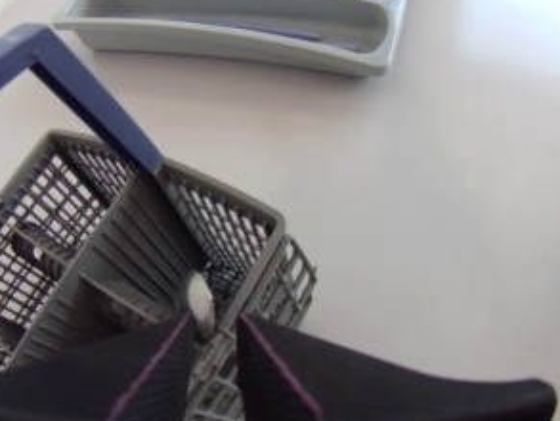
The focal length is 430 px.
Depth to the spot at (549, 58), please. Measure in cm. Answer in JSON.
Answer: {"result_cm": 34.2}
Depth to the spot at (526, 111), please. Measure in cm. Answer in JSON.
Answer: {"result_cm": 31.6}
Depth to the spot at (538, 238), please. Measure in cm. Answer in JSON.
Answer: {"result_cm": 26.5}
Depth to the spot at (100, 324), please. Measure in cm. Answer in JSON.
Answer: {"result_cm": 18.4}
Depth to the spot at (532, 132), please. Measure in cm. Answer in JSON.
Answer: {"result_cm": 30.6}
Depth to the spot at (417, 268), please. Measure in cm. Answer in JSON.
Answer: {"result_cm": 27.0}
